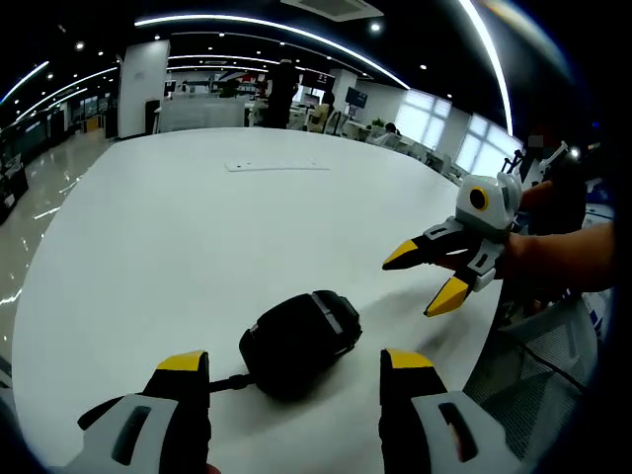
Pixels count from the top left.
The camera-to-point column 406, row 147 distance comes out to 418.4 cm.
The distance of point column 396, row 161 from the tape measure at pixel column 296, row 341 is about 124.3 cm.
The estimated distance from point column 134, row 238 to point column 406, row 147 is 536.0 cm.
